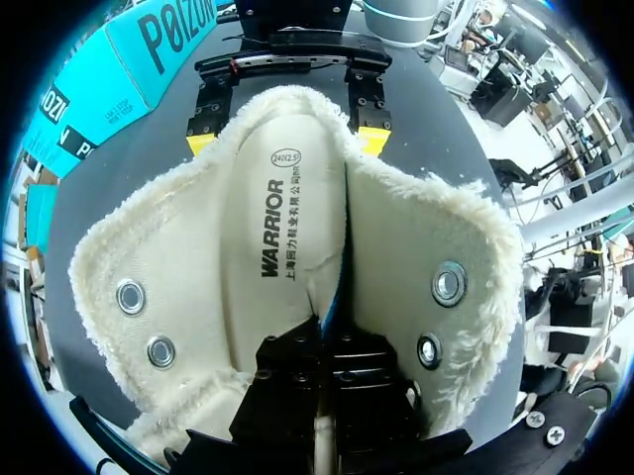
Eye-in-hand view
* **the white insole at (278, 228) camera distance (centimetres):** 10.5
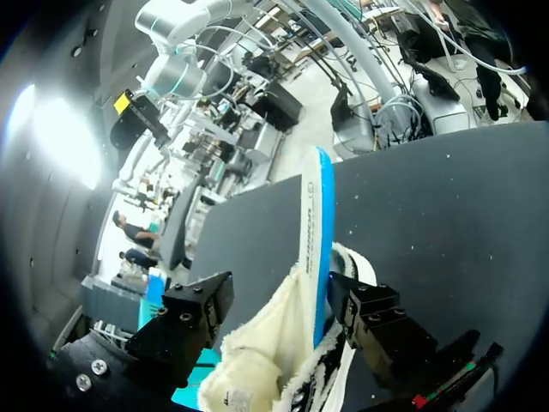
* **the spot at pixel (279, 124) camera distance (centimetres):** 200.8
